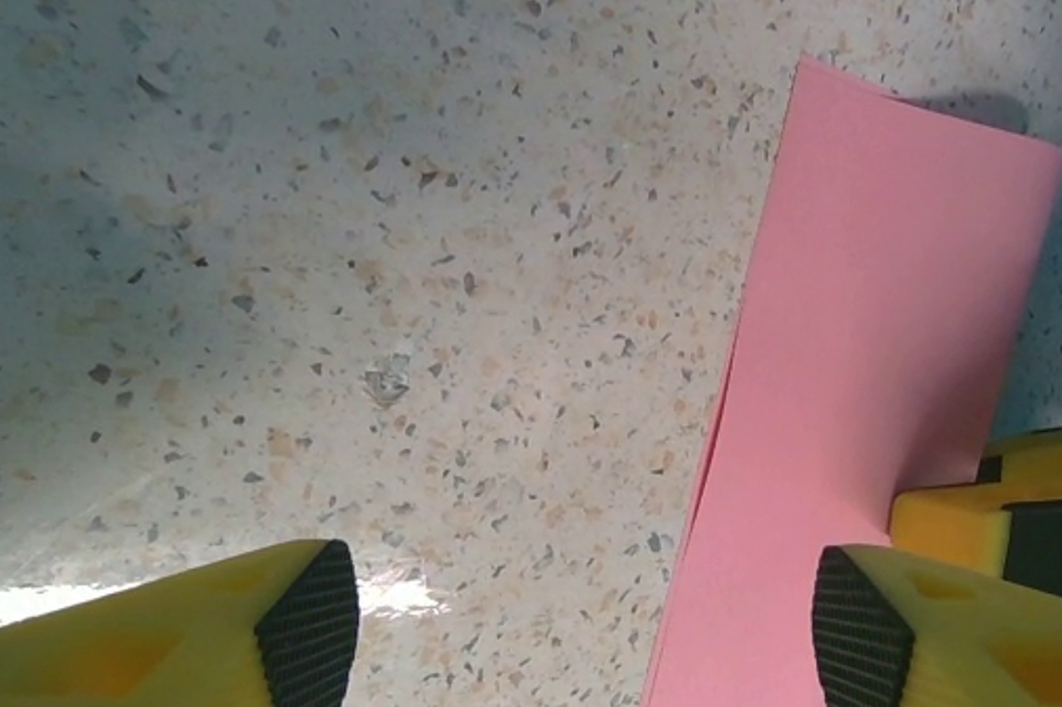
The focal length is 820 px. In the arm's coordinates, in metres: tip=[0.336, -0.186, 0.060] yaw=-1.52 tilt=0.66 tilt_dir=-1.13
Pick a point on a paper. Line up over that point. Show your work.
Paper: pixel (888, 326)
Where the gripper would land: (407, 435)
Gap right in the image: about 0.124 m
Gap up in the image: about -0.002 m
Image right, in the arm's axes = (cos(yaw), sin(yaw)) = (cos(-1.52), sin(-1.52)) = (0.051, -0.999)
Image up, in the arm's axes = (-sin(yaw), cos(yaw)) = (0.999, 0.051)
Move = gap right * image right + gap up * image up = 0.124 * (0.051, -0.999) + (-0.002) * (0.999, 0.051) = (0.004, -0.124) m
Goal = tip + move = (0.336, -0.186) + (0.004, -0.124) = (0.340, -0.310) m
Distance to move = sqrt(0.004^2 + (-0.124)^2) = 0.124 m
Already lined up (within 0.02 m)? 0.124 >= 0.02, so no
